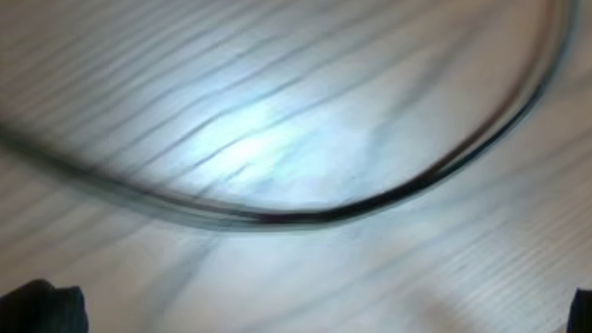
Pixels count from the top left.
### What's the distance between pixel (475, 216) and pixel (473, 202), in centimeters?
0.8 centimeters

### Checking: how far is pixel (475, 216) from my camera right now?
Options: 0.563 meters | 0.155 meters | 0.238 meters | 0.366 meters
0.238 meters

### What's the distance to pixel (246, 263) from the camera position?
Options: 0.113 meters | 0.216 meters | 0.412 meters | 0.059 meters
0.216 meters

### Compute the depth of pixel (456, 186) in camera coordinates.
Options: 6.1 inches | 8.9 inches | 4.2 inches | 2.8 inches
8.9 inches

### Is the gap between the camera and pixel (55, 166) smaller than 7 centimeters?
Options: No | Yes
No

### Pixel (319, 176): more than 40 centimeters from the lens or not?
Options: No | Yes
No

